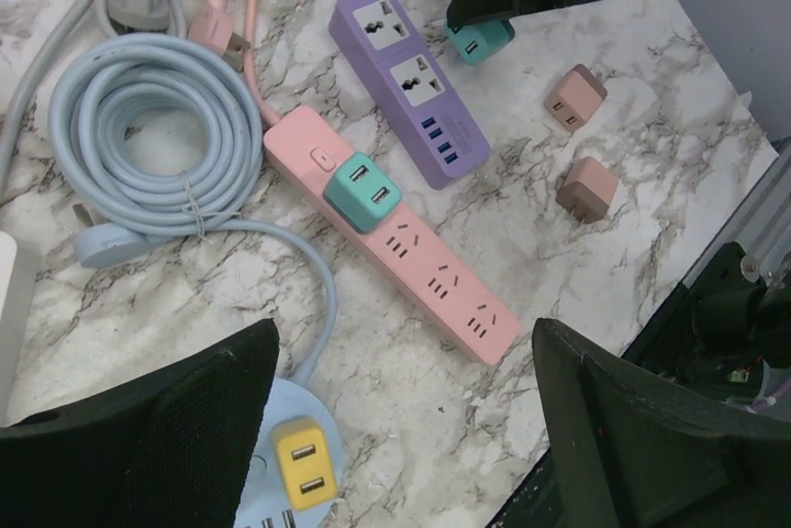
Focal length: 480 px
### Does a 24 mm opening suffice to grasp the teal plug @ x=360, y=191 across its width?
No.

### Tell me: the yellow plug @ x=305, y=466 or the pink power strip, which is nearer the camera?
The yellow plug.

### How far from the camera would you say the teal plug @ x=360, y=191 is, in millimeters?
About 284 mm.

